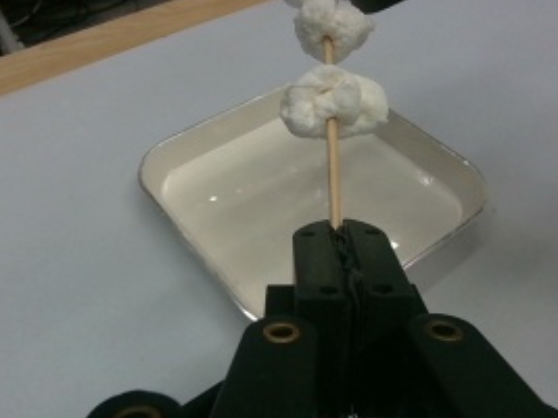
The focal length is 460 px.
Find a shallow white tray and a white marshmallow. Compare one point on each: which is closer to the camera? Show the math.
Shallow white tray: at (233, 176), depth ≈ 27.1 cm
White marshmallow: at (331, 93), depth ≈ 9.7 cm
Depths: 9.7 < 27.1
Answer: white marshmallow
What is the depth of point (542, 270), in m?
0.230
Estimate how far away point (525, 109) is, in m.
0.309
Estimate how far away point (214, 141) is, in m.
0.282
